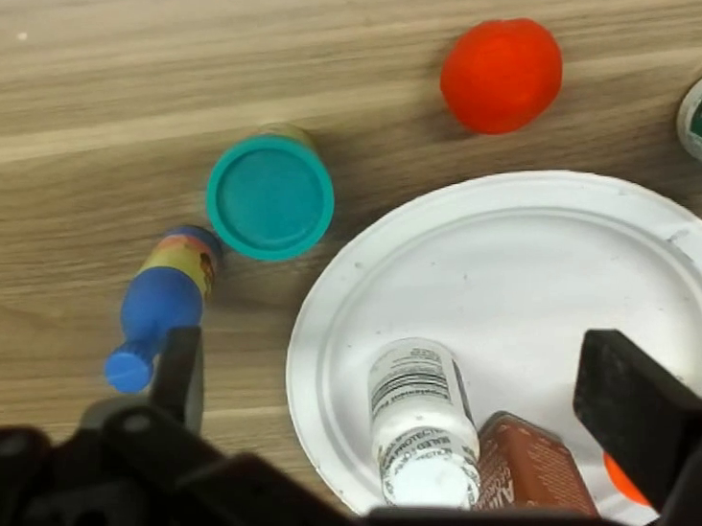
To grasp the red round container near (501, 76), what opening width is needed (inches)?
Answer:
1.7
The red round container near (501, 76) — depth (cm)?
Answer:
25.7
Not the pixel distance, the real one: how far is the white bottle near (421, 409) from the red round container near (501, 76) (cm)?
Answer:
13.9
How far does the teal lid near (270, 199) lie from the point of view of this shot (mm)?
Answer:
280
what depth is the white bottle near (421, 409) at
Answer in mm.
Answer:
299
